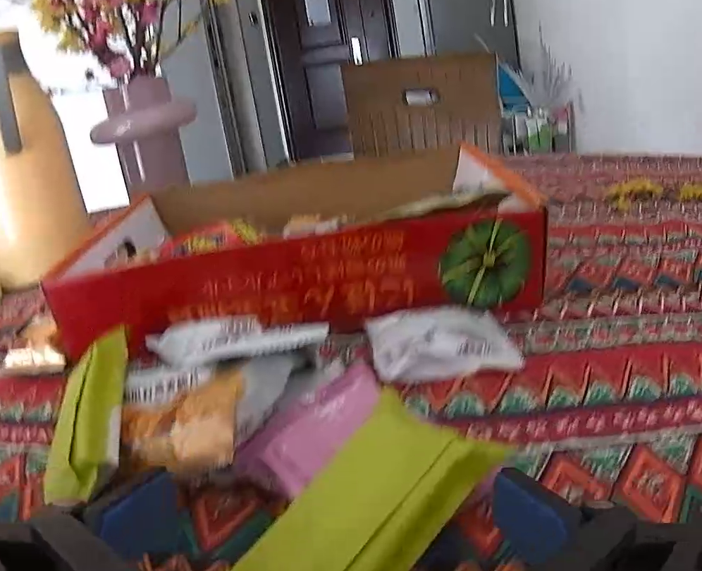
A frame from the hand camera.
The range from the camera to pixel [506, 58] is 285.3 cm.
Pixel [102, 9] has a depth from the camera of 49.7 cm.
The estimated depth of pixel [418, 38] from the camera is 419.5 cm.
Along the camera's viewing axis, pixel [489, 287] is 31.0 cm out.
The depth of pixel [281, 332] minus the depth of pixel [685, 549] comes out to 16.1 cm.
The segment joining pixel [559, 512] and pixel [506, 58] has a length of 322.8 cm.
Seen from the camera, pixel [559, 512] lies at a depth of 9.3 cm.
